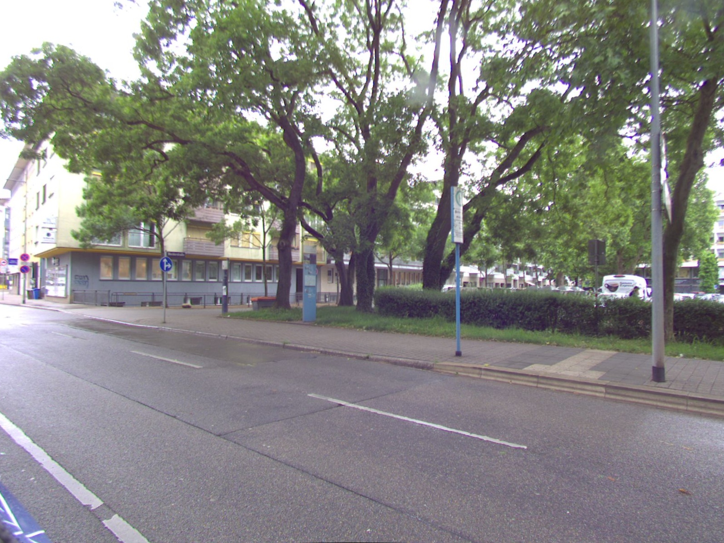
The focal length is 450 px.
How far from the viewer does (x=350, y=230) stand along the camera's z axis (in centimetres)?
1751

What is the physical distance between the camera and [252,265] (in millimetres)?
44096

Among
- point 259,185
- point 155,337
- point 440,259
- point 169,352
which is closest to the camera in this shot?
point 169,352

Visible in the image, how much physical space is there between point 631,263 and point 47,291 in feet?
215

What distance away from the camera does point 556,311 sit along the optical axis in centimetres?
1350

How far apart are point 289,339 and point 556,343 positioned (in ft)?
22.4

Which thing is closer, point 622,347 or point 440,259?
point 622,347

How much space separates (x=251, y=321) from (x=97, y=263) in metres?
21.6

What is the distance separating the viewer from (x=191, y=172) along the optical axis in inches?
797

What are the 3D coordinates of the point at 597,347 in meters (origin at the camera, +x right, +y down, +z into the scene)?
(5.21, 1.63, 10.07)

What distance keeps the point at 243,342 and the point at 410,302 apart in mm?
6411

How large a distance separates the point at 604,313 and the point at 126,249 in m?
32.2

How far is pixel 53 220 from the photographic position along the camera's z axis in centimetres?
3013

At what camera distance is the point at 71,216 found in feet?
101

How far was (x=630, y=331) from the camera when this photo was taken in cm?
1224

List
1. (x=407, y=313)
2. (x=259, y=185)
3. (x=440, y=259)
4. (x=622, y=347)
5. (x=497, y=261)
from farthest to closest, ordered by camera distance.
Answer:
(x=497, y=261)
(x=440, y=259)
(x=259, y=185)
(x=407, y=313)
(x=622, y=347)

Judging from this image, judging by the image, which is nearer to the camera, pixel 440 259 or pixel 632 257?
pixel 440 259

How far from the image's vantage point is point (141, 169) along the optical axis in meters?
20.9

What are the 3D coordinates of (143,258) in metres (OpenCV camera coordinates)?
(-17.37, -1.00, 35.70)

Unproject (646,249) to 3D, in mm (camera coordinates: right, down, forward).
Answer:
(30710, -2370, 49165)

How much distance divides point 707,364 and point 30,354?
13.2 metres

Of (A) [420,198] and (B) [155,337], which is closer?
(B) [155,337]

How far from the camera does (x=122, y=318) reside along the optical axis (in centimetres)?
2146
